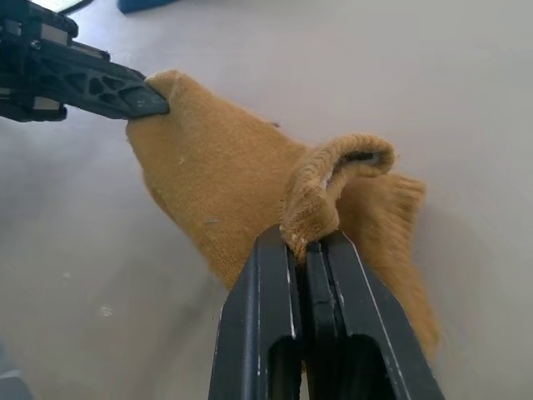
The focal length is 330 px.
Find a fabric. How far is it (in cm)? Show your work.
Location: (225, 174)
Edge pixels: (135, 153), (411, 250)
Apparent size = √((411 − 135)² + (250 − 153)²) = 293 px
Real size ≈ 12.7 cm
Distance = focal length × real size / apparent size = 330 × 12.7 / 293 = 14.3 cm
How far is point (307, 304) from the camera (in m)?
0.065
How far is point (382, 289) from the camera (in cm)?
6.4
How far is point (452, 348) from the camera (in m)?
0.108
